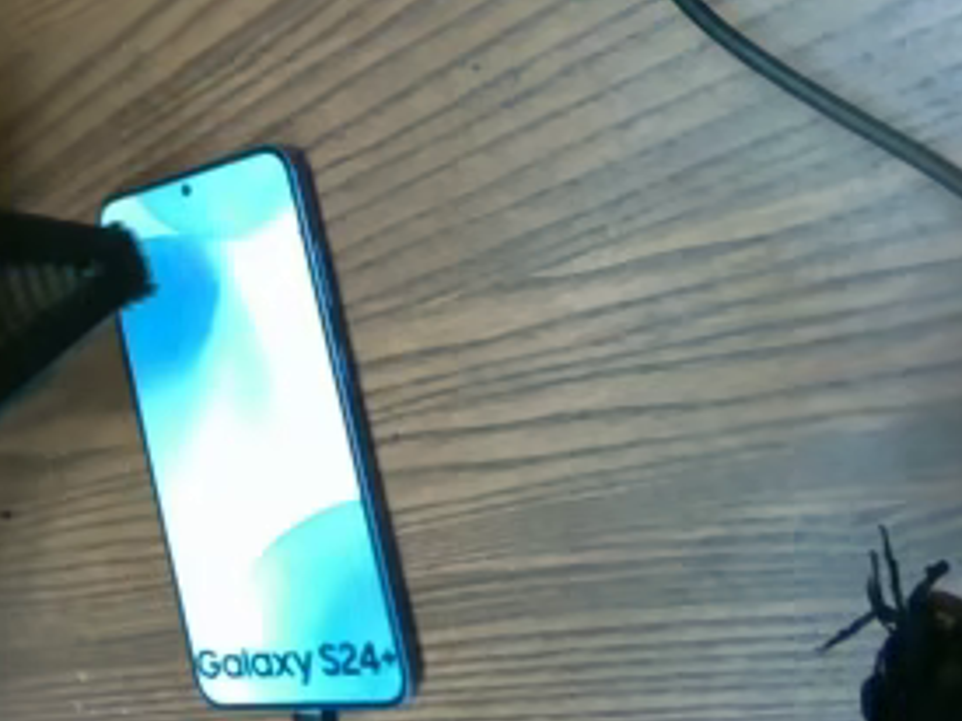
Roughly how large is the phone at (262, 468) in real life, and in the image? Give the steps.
Real size ~ 15.8 cm
Opposite edges: (199, 168), (313, 705)
Apparent size = sqrt((313 - 199)**2 + (705 - 168)**2) = 549 px
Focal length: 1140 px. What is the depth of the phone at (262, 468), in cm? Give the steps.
Depth = focal length * real size / apparent size = 1140 * 15.8 / 549 = 32.8 cm
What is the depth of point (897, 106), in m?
0.249
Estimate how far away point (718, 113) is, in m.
0.268
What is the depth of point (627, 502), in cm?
28.4
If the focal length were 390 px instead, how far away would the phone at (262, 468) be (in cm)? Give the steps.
Depth = focal length * real size / apparent size = 390 * 15.8 / 549 = 11.2 cm
